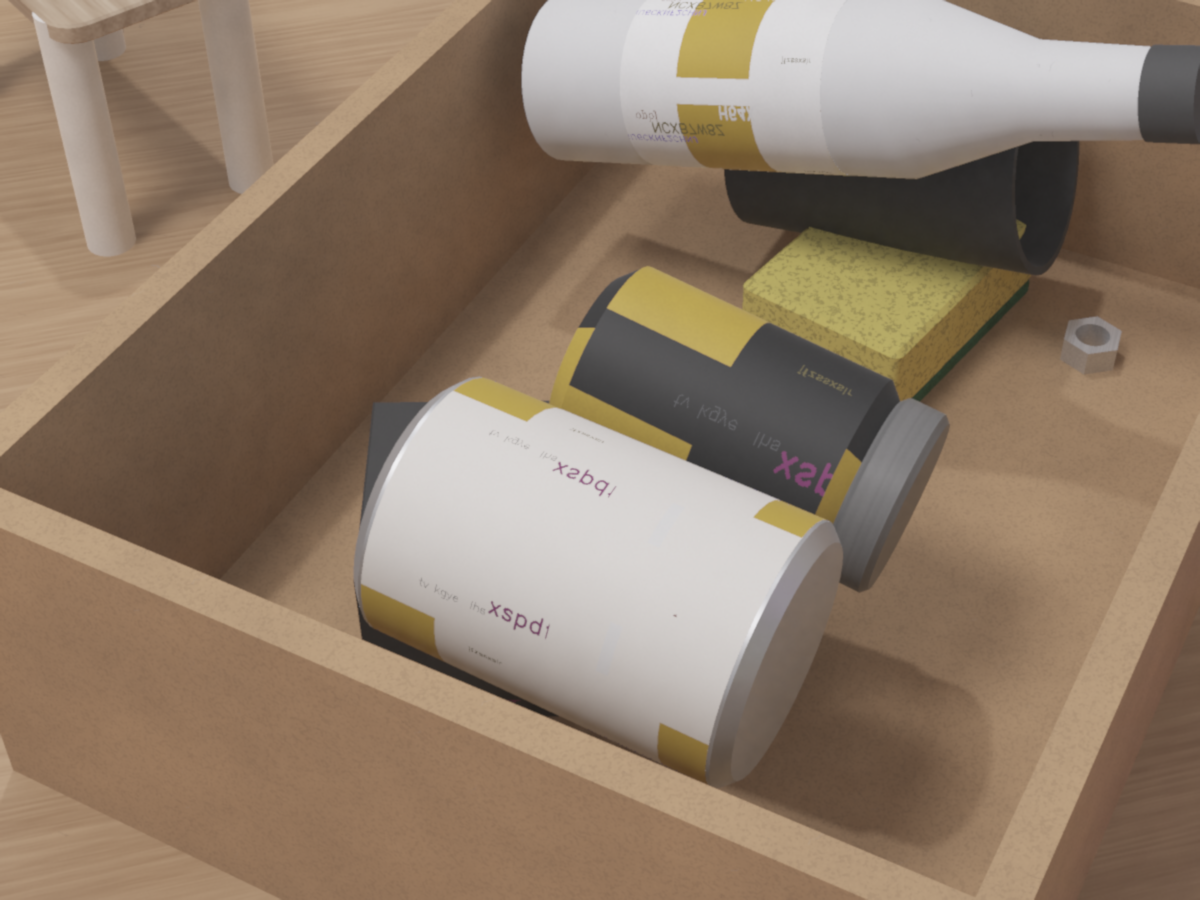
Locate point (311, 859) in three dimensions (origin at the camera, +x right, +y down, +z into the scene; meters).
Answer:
(-0.079, 0.112, 0.540)

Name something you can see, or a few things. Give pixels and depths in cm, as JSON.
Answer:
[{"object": "can", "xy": [597, 577], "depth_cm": 48.0}, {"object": "jar", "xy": [755, 409], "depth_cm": 54.4}]

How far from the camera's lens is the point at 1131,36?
703 millimetres

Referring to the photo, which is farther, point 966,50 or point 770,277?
point 770,277

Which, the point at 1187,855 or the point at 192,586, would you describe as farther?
the point at 1187,855

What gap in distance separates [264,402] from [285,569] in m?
0.057

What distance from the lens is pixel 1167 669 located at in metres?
0.595

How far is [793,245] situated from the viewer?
0.718m

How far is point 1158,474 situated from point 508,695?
9.66 inches

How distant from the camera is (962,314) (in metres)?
0.706

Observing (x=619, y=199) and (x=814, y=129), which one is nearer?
(x=814, y=129)

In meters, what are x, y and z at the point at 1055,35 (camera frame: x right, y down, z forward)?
(0.166, -0.151, 0.717)

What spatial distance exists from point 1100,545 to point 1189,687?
0.201ft

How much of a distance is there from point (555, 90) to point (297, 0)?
10.82 inches

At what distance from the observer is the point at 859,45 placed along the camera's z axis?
2.073 ft

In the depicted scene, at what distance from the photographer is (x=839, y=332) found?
0.685 metres

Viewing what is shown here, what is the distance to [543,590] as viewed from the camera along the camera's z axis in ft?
1.589

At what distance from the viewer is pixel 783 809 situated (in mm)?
583
